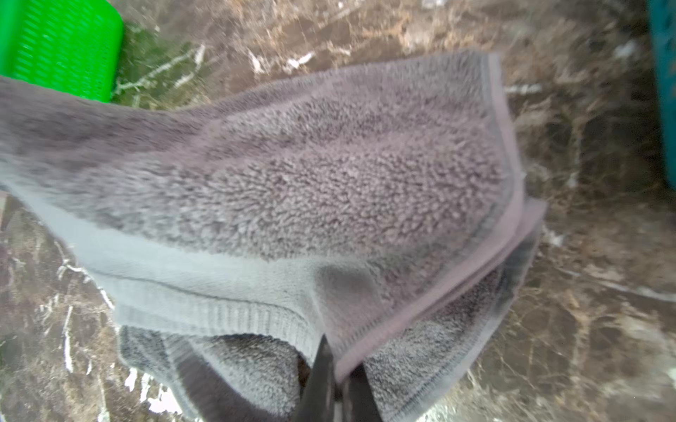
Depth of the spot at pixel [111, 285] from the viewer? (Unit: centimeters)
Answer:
13.1 centimeters
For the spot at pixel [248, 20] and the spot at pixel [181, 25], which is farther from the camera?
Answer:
the spot at pixel [181, 25]
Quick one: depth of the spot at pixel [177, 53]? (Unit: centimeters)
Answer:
27.9 centimeters
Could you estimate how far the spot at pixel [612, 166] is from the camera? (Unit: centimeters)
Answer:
13.1 centimeters
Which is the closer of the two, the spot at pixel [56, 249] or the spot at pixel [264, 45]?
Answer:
the spot at pixel [264, 45]
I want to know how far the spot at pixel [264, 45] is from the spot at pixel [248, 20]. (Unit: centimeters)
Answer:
3.9 centimeters
